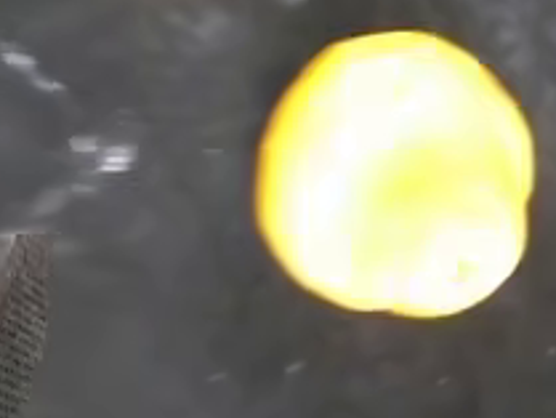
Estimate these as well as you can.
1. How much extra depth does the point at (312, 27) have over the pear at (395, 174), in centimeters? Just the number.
4.5
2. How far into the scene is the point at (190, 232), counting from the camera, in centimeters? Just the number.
24.9
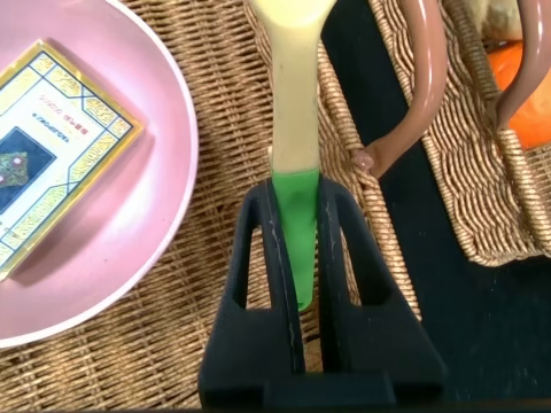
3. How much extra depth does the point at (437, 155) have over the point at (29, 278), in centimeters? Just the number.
9.9
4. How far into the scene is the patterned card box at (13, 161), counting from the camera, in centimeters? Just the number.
16.2
